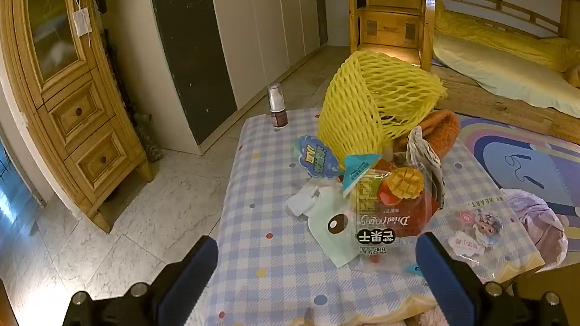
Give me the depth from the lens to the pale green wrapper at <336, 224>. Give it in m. 0.308 metres
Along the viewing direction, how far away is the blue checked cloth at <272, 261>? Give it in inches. 11.5 inches
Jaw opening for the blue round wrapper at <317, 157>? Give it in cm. 6.4 centimetres
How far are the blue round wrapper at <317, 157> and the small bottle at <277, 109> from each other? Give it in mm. 249 millimetres
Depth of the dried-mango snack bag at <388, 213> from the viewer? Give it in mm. 263 millimetres
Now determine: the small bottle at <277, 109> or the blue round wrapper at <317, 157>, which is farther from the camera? The small bottle
